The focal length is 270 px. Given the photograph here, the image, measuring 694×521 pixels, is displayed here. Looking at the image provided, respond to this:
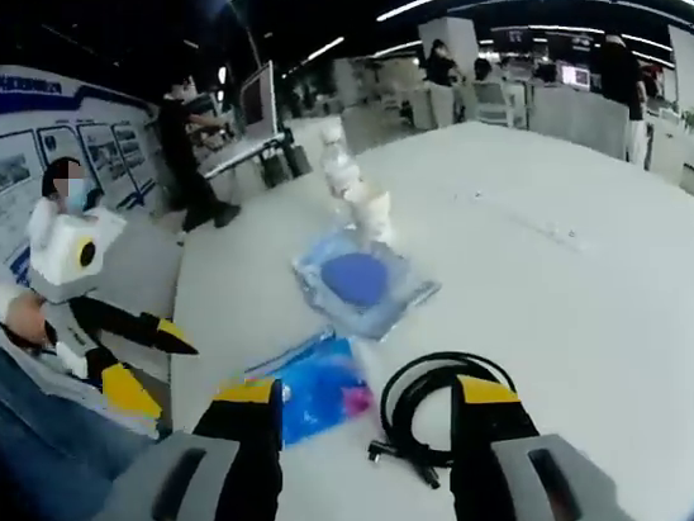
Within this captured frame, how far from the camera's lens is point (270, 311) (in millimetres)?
354

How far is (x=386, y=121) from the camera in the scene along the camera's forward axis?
4.794 metres

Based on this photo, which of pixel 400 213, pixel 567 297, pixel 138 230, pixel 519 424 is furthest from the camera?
pixel 138 230

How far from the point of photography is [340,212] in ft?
1.638

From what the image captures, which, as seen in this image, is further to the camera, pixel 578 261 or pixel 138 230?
pixel 138 230

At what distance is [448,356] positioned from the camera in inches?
8.80

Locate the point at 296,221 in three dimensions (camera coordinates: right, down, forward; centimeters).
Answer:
(-10.6, -8.3, 55.6)

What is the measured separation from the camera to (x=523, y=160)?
0.547 metres

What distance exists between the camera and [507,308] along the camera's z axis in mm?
254

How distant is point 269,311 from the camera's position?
35.5 cm

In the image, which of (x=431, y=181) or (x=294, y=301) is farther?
(x=431, y=181)

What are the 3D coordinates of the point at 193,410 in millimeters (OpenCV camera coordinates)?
(-186, 177, 245)

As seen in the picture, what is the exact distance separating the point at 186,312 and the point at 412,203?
45.9 cm

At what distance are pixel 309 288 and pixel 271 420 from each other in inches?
11.36

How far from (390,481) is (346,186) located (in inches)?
15.40

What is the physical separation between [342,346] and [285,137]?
2.721 ft

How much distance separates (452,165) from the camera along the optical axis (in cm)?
60.1

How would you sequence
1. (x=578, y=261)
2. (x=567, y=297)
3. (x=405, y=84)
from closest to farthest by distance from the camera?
(x=567, y=297), (x=578, y=261), (x=405, y=84)

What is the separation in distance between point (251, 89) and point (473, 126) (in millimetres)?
871

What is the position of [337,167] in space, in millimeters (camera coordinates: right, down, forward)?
(-16, -143, 399)

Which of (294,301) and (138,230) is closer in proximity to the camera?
(294,301)

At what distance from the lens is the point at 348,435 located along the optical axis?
0.198 metres

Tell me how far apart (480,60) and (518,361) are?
306.2 cm
